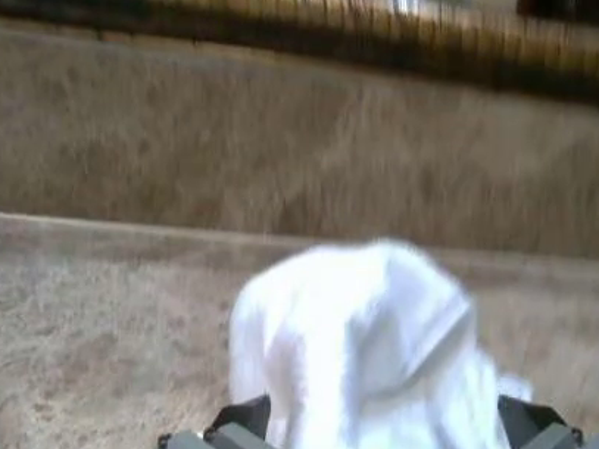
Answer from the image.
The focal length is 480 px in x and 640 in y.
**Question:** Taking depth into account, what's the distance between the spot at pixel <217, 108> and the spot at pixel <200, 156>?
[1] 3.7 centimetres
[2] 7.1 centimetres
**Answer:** [1] 3.7 centimetres

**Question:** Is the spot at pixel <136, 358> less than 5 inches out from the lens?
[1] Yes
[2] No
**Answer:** [2] No

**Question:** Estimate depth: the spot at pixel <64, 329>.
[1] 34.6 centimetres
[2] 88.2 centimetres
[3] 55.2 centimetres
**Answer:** [1] 34.6 centimetres

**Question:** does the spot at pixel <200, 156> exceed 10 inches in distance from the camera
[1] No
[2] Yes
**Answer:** [2] Yes

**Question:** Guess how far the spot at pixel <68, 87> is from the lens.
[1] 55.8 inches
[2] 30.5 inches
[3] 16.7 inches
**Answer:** [3] 16.7 inches

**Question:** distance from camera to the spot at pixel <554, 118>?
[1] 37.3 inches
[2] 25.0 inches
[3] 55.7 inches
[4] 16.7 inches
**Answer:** [4] 16.7 inches

